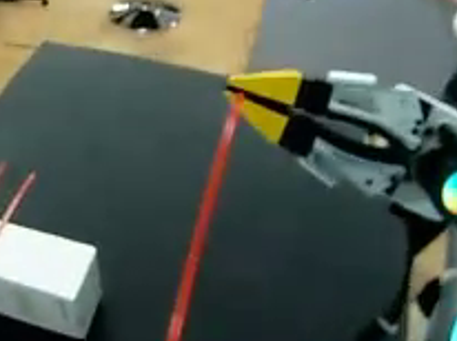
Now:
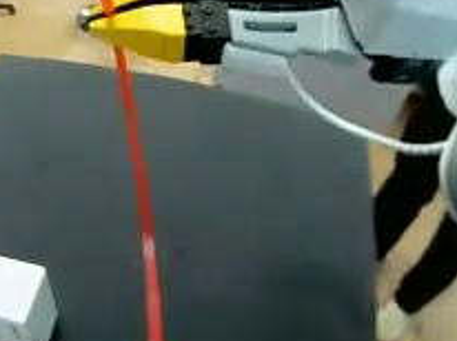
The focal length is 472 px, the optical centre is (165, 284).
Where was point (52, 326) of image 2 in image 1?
[95, 307]
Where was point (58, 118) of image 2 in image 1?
[103, 106]
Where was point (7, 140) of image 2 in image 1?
[53, 125]
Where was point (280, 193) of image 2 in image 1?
[319, 189]
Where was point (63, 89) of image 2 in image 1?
[108, 78]
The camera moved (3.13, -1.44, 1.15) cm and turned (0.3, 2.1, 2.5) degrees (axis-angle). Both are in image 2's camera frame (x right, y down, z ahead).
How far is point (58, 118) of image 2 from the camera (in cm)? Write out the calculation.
Same point in image 1: (103, 106)
Lens distortion: too large to triangulate
Estimated depth ≈ 69.9 cm
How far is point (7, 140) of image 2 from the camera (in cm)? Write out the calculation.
Same point in image 1: (53, 125)
Lens distortion: too large to triangulate
Estimated depth ≈ 66.9 cm
